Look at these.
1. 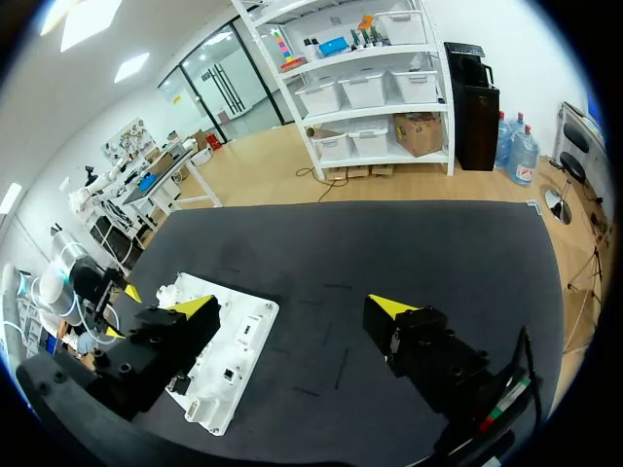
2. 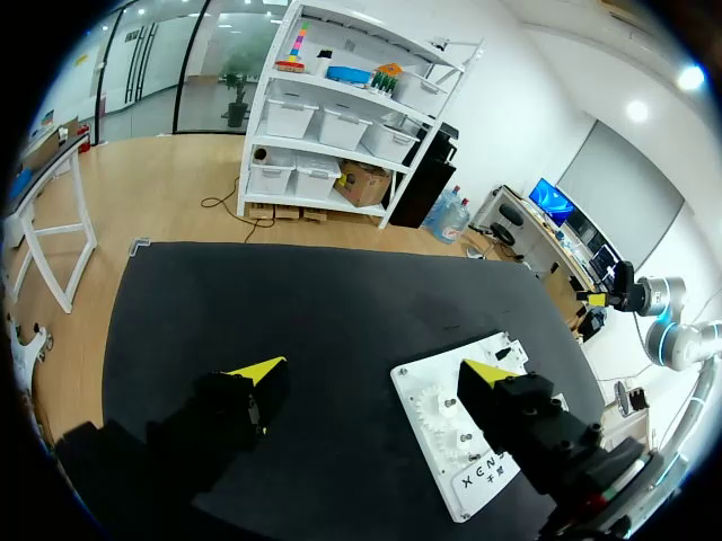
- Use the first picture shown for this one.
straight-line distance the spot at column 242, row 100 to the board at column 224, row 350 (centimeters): 345
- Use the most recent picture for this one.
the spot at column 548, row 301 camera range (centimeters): 71
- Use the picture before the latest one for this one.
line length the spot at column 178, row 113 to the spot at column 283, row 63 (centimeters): 313
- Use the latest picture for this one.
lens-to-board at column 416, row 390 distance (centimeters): 28
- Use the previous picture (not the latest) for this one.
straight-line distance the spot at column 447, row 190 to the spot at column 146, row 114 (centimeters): 444
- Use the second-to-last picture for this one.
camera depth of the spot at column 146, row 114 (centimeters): 253
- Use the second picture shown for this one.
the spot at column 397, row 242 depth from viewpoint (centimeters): 180
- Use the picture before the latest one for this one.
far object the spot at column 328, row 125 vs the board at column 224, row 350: spot at column 328, row 125
